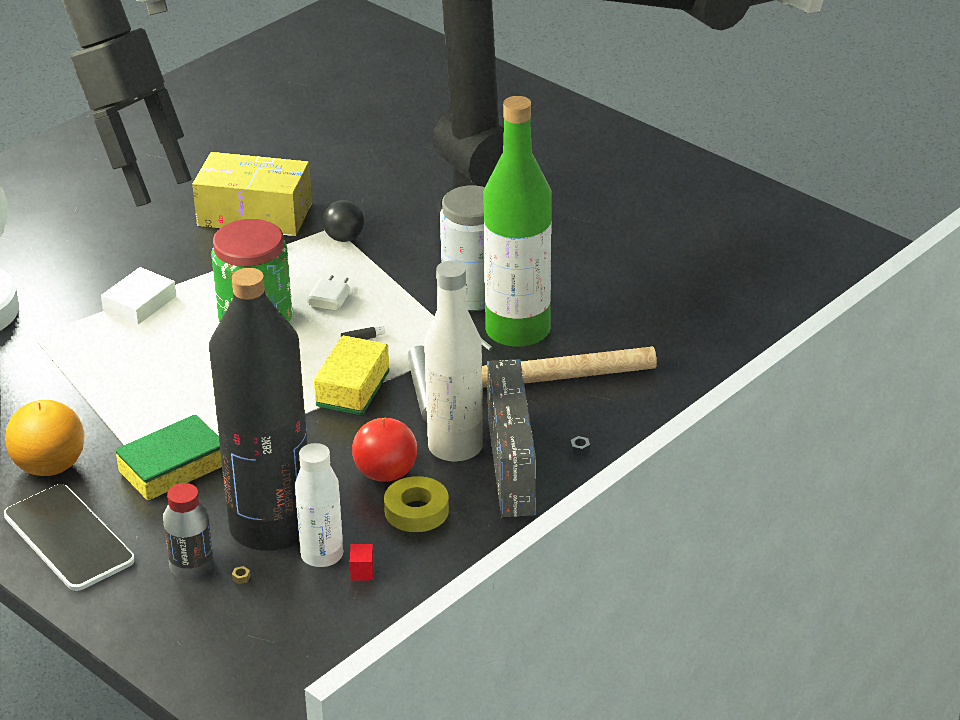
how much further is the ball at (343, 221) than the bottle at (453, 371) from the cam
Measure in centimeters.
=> 38 cm
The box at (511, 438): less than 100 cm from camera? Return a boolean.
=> false
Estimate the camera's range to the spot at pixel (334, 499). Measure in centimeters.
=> 211 cm
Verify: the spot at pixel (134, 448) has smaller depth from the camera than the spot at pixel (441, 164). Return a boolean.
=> true
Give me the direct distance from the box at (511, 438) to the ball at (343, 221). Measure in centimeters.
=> 51 cm
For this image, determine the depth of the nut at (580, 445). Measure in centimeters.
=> 230 cm
